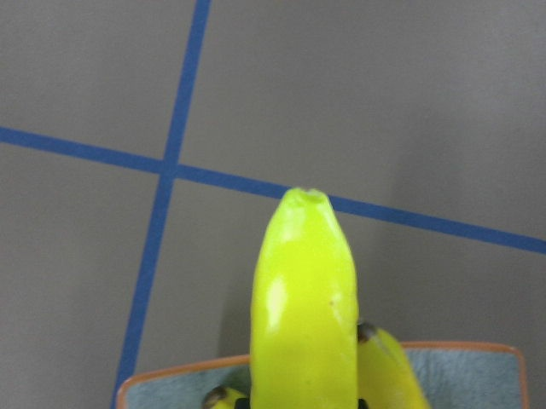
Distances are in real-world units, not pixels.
### How distant is point column 121, row 319 from point column 302, row 361? No need to be exact. Spell it out.
seventeen centimetres

### How distant is point column 256, row 169 from point column 287, row 317? No need to be exact. Spell it out.
sixteen centimetres

### How distant is point column 203, row 77 from point column 62, row 336? No need to be exact. Spell it out.
nineteen centimetres

### What's the depth to point column 287, row 317? No need to be exact. Spell it out.
twelve centimetres

### Who's closer to the camera, point column 302, row 361 or point column 380, row 344?
point column 302, row 361

### Estimate how far from the lens point column 62, row 336 is. No need to be exact. Spell it out.
twenty-five centimetres

### In this image, is point column 203, row 77 over 50 centimetres away from the camera? (Y/N)
N

